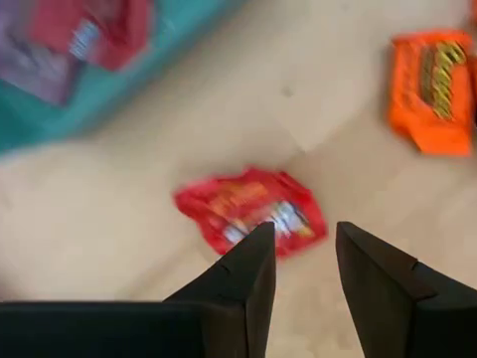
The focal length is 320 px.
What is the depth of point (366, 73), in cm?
19.7
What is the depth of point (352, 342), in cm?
21.5
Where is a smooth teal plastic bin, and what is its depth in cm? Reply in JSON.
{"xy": [5, 120], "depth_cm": 17.2}
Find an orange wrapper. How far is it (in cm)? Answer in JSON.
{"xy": [430, 110], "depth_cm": 18.7}
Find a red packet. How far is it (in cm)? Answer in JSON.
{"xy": [230, 203], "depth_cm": 18.4}
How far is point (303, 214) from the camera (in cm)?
19.2
